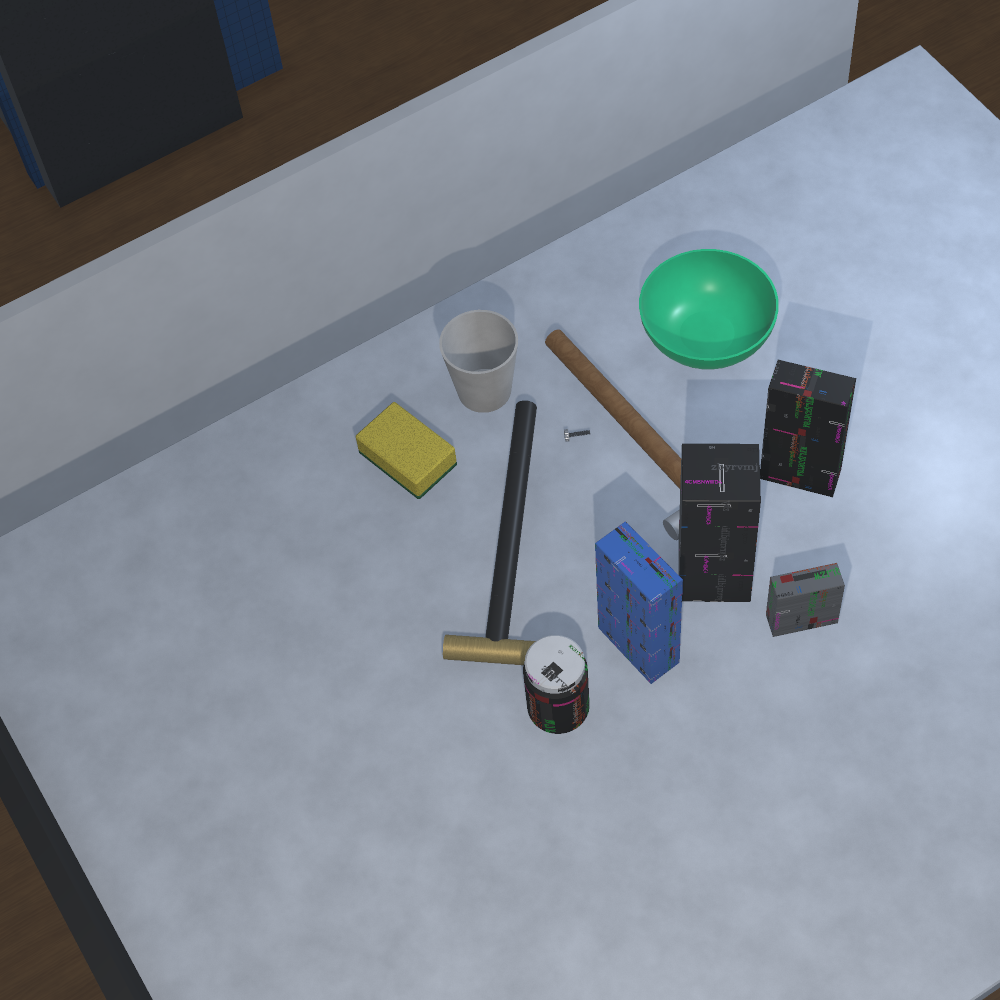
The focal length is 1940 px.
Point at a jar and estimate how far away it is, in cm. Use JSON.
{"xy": [556, 684], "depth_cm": 195.5}
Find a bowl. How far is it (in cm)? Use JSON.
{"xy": [708, 308], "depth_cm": 231.9}
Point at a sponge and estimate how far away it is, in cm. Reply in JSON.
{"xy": [406, 450], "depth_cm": 220.3}
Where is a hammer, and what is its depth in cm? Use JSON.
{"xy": [505, 558], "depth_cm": 213.3}
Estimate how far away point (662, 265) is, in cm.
228.6
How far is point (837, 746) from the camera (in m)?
2.020
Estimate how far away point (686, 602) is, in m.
2.119
